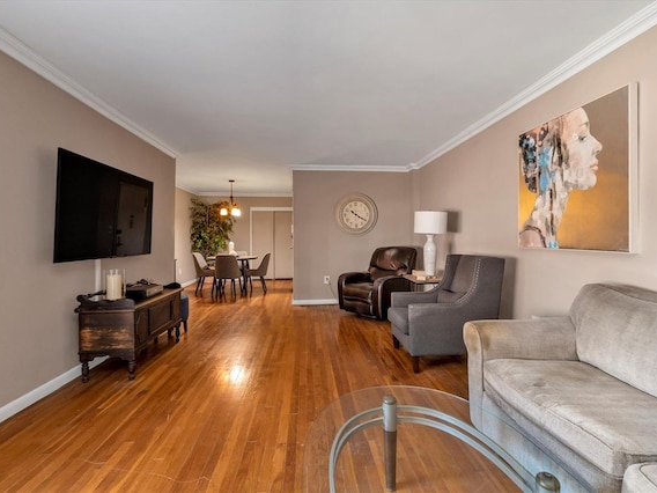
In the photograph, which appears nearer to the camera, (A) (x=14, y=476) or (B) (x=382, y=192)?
(A) (x=14, y=476)

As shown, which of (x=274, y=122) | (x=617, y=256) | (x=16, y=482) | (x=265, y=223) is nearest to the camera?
(x=16, y=482)

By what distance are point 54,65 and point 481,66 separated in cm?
290

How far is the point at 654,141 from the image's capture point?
1.83 m

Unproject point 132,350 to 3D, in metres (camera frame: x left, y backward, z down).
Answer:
(1.53, -2.80, 0.81)

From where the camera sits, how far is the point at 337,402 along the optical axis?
175cm

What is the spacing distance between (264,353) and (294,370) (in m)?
0.57

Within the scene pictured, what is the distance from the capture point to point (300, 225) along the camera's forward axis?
18.6 feet

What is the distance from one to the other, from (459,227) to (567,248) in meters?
1.77

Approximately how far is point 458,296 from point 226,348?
7.68ft

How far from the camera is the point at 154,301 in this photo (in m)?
3.19

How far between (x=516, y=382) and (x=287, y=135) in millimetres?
3327

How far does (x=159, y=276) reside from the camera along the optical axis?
4.34 m

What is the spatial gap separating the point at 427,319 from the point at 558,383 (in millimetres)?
1325

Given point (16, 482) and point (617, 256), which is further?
point (617, 256)

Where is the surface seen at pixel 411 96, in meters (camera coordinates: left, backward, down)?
(-0.69, -2.90, -1.25)

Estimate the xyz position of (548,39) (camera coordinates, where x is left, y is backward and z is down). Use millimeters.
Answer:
(-1324, -2062, -1239)

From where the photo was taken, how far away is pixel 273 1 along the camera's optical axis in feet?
5.74

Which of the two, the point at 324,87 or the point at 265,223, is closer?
the point at 324,87

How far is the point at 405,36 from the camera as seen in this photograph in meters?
2.03

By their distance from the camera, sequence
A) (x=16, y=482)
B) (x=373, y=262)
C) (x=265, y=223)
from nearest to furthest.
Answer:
(x=16, y=482) → (x=373, y=262) → (x=265, y=223)

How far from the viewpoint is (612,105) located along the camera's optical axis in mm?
2036

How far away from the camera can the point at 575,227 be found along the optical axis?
2.32 meters
